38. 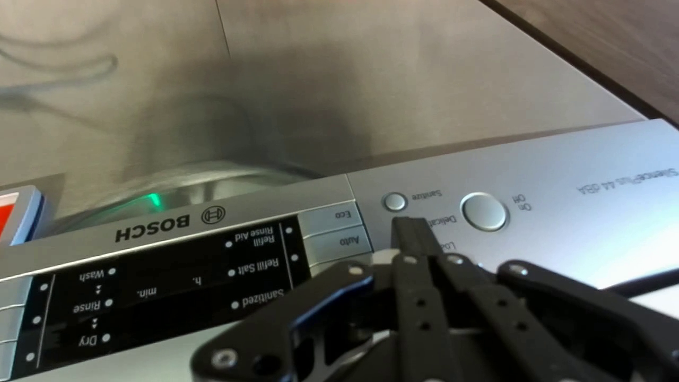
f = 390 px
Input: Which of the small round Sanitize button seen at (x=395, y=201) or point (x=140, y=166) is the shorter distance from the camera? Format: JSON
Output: {"answer": "small round Sanitize button seen at (x=395, y=201)"}
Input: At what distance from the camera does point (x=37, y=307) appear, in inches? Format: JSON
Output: {"answer_in": 6.5}
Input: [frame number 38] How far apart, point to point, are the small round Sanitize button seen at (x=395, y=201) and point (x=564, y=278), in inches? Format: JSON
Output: {"answer_in": 3.6}
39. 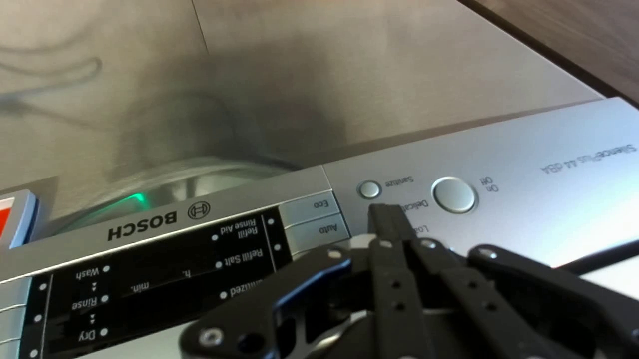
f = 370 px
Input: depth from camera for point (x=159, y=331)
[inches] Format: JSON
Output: {"answer_in": 6.2}
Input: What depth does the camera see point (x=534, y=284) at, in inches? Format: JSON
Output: {"answer_in": 4.2}
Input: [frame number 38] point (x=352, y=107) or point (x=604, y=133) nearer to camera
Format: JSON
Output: {"answer": "point (x=604, y=133)"}
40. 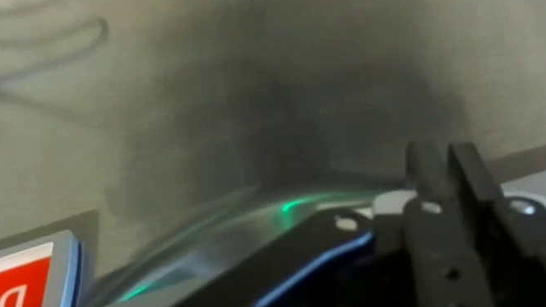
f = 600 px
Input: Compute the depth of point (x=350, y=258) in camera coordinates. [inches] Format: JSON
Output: {"answer_in": 4.6}
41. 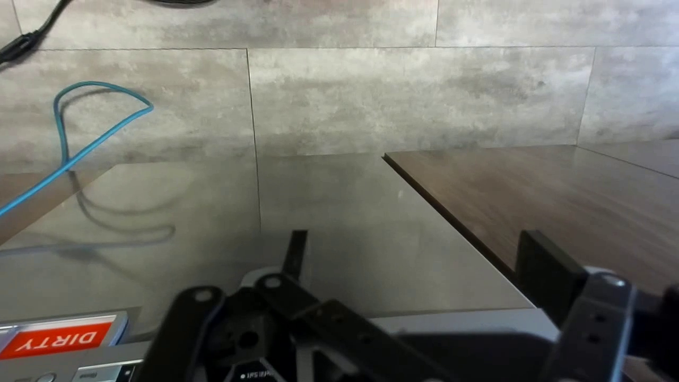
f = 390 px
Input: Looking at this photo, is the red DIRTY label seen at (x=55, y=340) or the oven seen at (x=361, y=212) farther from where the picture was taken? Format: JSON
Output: {"answer": "oven"}
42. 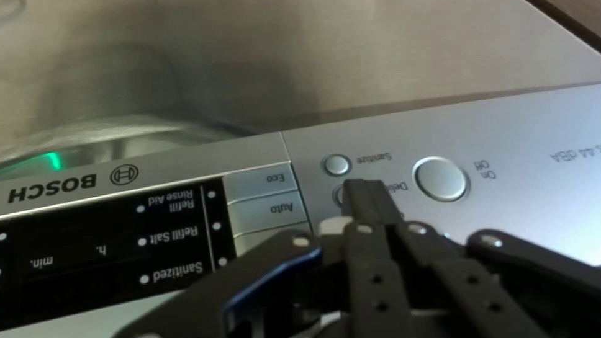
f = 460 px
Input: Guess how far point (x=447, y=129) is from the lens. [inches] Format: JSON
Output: {"answer_in": 8.4}
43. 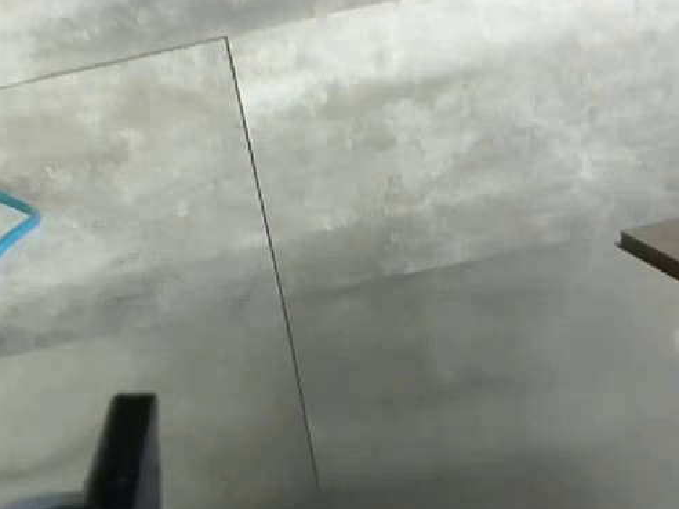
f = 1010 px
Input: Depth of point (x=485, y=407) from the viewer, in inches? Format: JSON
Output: {"answer_in": 23.4}
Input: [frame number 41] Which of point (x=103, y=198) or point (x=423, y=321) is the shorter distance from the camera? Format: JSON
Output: {"answer": "point (x=423, y=321)"}
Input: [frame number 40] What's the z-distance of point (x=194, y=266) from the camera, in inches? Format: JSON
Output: {"answer_in": 9.9}
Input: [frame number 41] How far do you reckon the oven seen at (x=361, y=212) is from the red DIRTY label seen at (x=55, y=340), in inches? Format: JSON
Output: {"answer_in": 15.2}
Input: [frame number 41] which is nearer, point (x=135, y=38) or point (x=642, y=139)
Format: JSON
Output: {"answer": "point (x=135, y=38)"}
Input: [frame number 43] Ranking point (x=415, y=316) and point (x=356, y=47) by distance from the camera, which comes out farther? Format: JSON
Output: {"answer": "point (x=356, y=47)"}
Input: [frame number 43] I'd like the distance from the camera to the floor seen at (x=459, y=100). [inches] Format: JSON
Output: {"answer_in": 38.6}
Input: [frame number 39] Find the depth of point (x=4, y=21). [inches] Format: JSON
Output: {"answer_in": 22.7}
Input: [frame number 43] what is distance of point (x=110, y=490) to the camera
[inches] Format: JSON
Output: {"answer_in": 4.9}
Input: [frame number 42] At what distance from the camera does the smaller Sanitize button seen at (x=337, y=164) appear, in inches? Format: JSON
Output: {"answer_in": 7.7}
